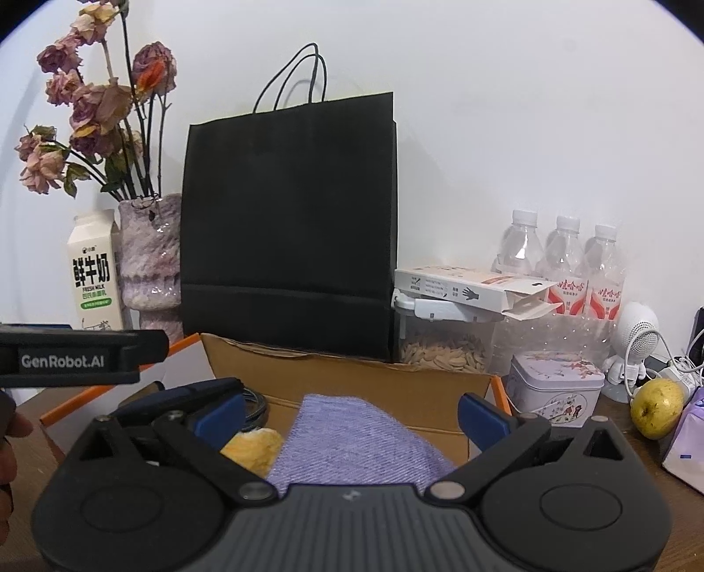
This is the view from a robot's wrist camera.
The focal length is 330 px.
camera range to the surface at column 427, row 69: 0.329m
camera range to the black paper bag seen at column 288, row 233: 0.315m
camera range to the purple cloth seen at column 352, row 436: 0.200m
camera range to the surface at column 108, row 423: 0.068m
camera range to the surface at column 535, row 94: 0.307m
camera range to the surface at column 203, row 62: 0.371m
